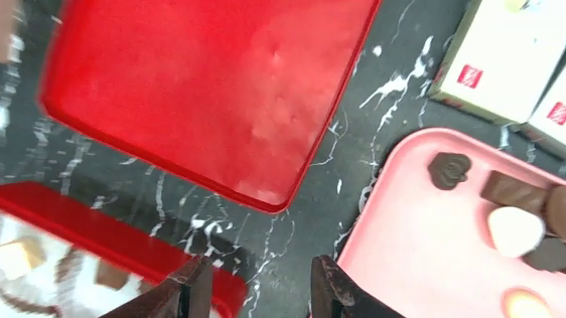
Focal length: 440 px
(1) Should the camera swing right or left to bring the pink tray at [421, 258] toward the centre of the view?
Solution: right
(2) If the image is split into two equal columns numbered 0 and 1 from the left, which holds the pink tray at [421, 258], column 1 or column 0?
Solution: column 1
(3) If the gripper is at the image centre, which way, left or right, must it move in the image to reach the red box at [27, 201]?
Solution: left
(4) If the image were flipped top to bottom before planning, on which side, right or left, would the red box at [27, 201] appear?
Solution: left
